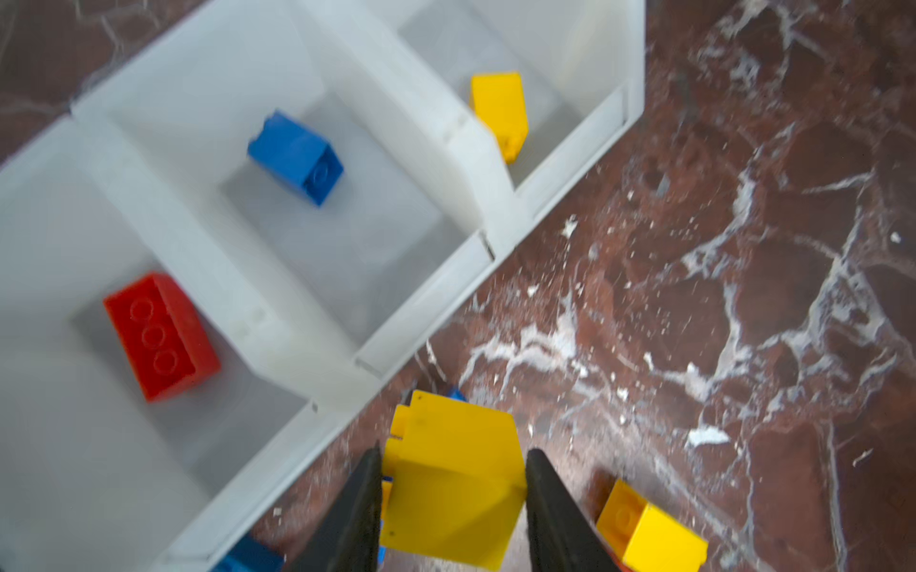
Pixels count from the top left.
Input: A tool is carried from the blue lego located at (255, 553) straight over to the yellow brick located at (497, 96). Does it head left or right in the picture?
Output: right
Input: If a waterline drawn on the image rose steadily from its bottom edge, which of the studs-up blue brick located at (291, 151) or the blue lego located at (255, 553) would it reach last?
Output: the studs-up blue brick
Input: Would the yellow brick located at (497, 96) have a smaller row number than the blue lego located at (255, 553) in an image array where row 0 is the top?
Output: yes
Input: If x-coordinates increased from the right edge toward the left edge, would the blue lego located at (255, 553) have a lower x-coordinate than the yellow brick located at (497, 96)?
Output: no
